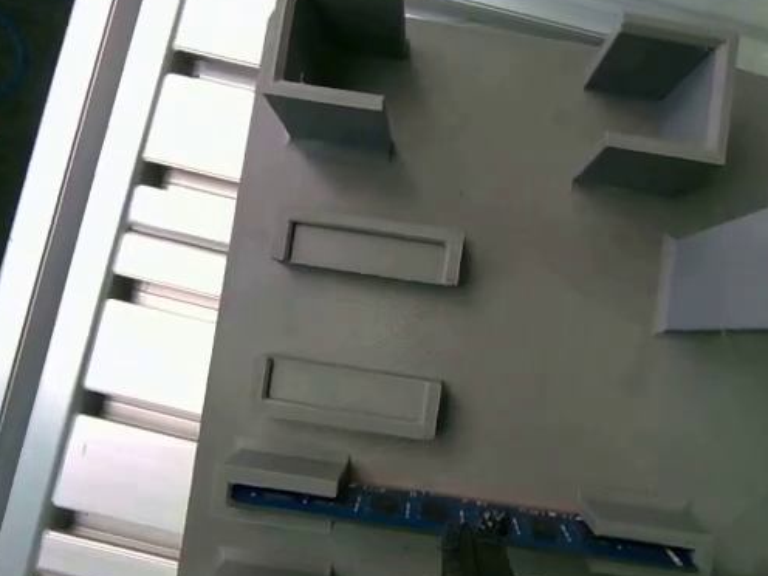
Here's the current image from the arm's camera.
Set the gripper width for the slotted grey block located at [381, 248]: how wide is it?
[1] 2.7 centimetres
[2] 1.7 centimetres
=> [2]
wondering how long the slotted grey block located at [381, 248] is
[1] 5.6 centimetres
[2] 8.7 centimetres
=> [1]
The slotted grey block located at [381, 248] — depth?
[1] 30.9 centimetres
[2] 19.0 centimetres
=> [2]
